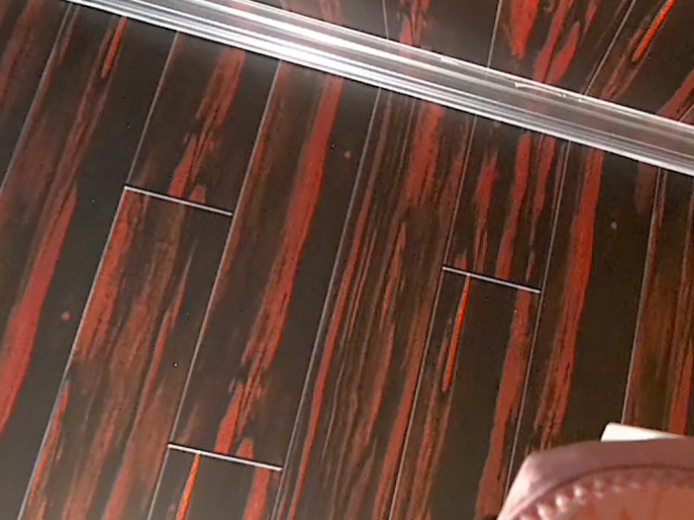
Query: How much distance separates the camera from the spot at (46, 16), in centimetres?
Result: 83.4 centimetres or so.
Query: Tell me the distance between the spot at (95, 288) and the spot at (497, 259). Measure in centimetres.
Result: I'd say 41.3 centimetres.
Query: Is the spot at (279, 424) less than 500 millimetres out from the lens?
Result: no
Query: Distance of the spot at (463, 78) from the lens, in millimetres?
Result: Roughly 748 millimetres.
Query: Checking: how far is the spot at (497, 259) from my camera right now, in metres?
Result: Looks like 0.721 metres.
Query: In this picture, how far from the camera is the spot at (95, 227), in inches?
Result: Somewhere near 30.3 inches.
